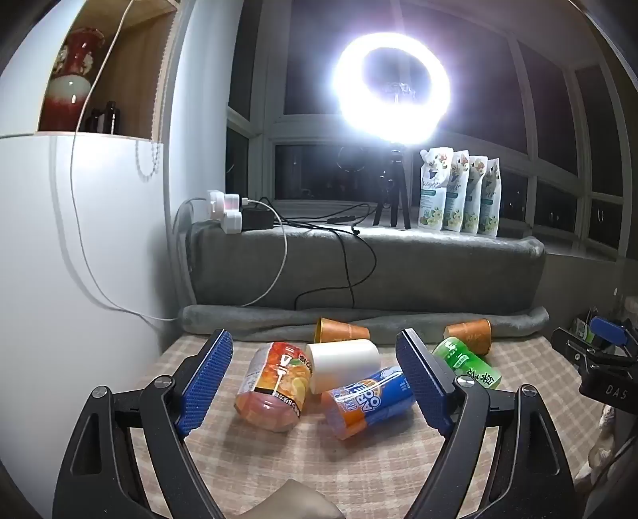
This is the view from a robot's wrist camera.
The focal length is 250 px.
**Question:** What's the camera's distance to the spot at pixel 268,288? Give it in millimetres. Format: JSON
**Answer:** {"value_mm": 457}

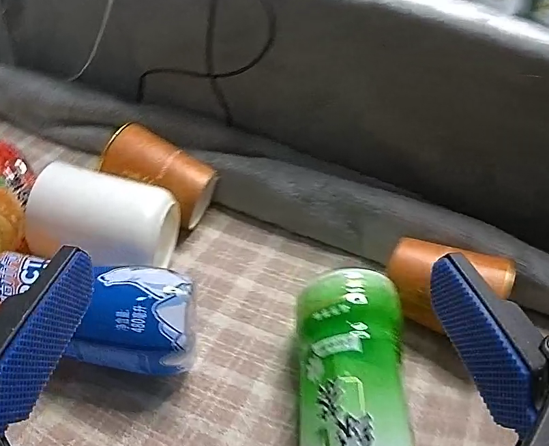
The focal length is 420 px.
**Question:** What's the camera's distance to the spot at pixel 81,78? Give it in millimetres. Format: JSON
**Answer:** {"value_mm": 409}

